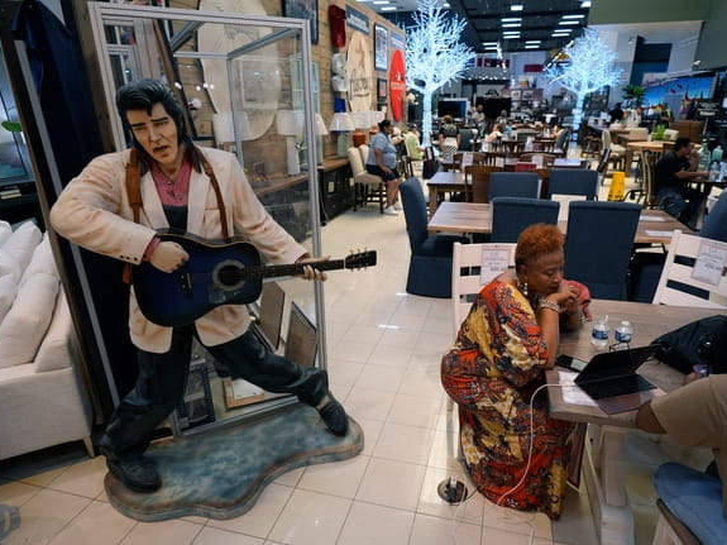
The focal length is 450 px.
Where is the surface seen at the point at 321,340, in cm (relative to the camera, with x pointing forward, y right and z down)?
(264, -23, 39)

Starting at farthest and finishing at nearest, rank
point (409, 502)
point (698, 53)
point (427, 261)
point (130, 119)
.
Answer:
1. point (698, 53)
2. point (427, 261)
3. point (409, 502)
4. point (130, 119)

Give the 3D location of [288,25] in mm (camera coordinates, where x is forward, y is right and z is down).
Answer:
(2043, -324, -1091)

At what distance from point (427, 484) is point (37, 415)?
1833 millimetres

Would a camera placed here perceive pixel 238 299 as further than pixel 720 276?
No

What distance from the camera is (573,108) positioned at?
20.6 meters

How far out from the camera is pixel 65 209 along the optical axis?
5.16 ft

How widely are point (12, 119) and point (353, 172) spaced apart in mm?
4345

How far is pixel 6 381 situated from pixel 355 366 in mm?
1835

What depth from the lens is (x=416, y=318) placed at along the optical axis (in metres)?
3.81

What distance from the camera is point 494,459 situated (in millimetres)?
1933

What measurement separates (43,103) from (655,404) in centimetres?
249

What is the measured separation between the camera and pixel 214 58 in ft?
11.3

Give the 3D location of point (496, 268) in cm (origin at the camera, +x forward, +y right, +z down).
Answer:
(239, 72, -2)

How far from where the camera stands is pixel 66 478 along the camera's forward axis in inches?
89.9

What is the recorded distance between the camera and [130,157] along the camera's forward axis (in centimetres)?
172

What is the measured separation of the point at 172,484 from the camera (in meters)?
2.16

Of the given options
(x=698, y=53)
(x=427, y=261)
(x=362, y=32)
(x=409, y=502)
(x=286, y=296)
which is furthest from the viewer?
(x=698, y=53)

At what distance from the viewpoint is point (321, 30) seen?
633 cm

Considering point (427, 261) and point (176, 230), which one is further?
point (427, 261)

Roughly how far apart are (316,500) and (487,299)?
1.20 meters

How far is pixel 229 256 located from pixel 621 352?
1442mm

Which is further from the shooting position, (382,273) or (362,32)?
(362,32)
